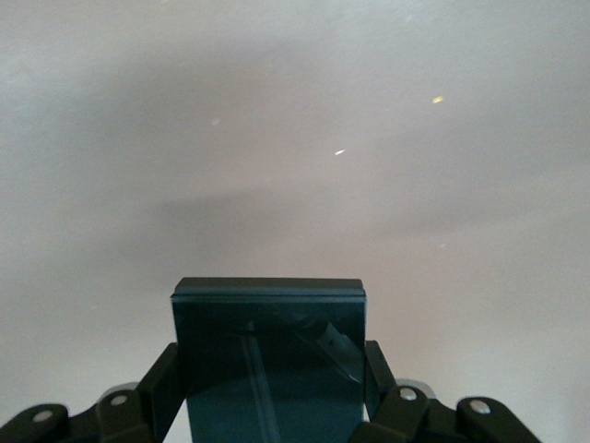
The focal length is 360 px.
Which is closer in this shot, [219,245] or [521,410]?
[219,245]

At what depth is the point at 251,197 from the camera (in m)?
0.301

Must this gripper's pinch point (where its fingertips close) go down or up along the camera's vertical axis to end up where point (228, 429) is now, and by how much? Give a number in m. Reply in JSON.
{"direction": "down", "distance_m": 0.025}

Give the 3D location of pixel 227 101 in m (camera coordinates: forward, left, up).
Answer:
(0.264, 0.052, 0.090)

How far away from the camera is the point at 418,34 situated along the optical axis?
0.249 m

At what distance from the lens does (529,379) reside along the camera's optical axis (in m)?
0.433

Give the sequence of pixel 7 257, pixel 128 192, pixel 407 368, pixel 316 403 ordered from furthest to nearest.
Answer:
pixel 407 368
pixel 7 257
pixel 128 192
pixel 316 403

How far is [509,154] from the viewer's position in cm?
29.5

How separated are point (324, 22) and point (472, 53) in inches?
4.34

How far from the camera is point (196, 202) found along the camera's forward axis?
11.82 inches

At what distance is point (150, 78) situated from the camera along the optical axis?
254mm

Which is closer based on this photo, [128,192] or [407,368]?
[128,192]

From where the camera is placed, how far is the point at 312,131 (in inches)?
10.94

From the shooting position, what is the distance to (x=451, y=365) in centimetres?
41.3

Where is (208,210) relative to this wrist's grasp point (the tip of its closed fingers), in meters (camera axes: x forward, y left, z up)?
(0.141, 0.065, 0.070)

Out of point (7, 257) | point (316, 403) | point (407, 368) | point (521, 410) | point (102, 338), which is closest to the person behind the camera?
point (316, 403)

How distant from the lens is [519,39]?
0.254m

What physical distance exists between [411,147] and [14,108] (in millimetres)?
301

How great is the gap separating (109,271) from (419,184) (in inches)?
11.41

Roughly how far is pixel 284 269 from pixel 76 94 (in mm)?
217

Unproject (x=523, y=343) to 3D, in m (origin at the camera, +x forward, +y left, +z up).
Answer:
(0.403, -0.258, -0.138)

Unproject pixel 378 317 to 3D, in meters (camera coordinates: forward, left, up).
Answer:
(0.372, -0.085, -0.098)

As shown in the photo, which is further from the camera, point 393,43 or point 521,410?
point 521,410

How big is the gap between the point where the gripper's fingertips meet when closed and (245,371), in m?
0.028

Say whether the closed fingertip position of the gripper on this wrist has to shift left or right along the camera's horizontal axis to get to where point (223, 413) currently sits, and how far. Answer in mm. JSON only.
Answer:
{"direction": "left", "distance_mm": 19}

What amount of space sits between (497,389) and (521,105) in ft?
1.144

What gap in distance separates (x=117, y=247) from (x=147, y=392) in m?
0.232
